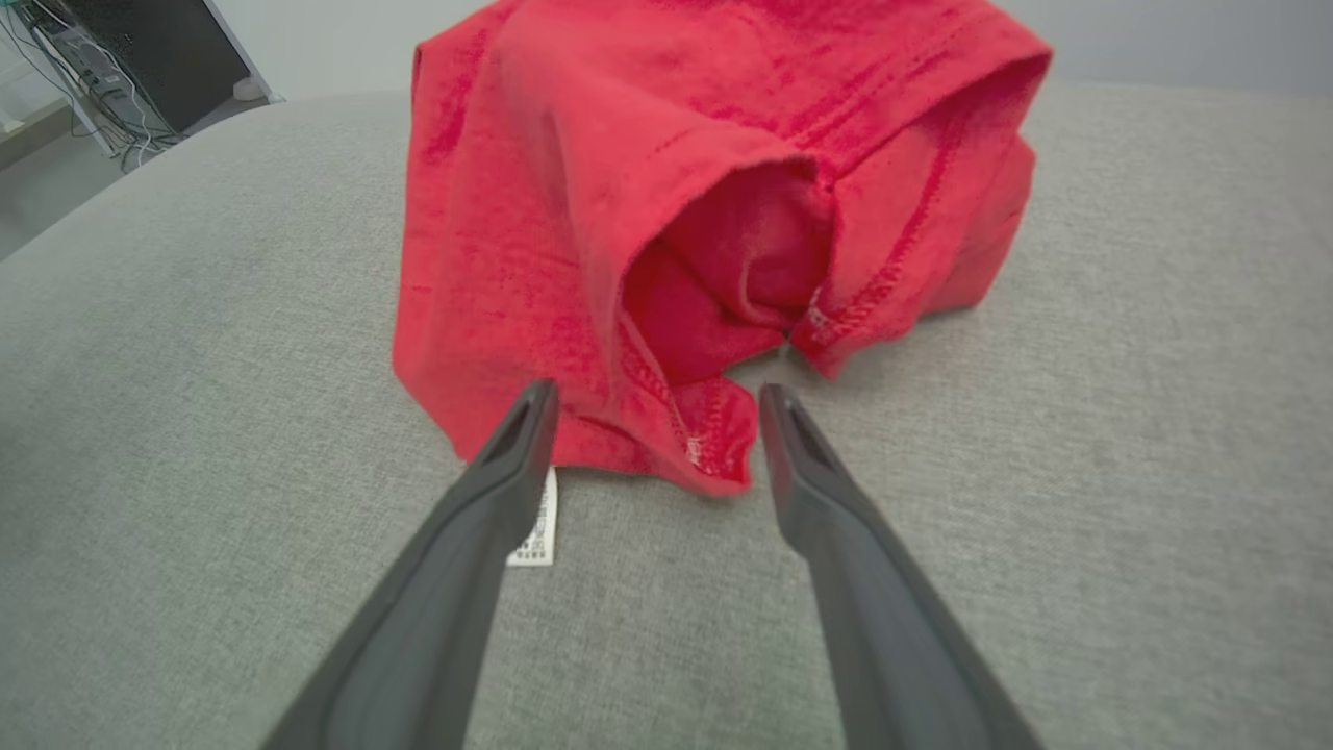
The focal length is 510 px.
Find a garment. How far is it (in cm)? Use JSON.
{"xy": [719, 448], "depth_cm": 14.6}
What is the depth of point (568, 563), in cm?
13.9
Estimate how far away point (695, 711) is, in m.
0.115
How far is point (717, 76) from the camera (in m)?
0.122
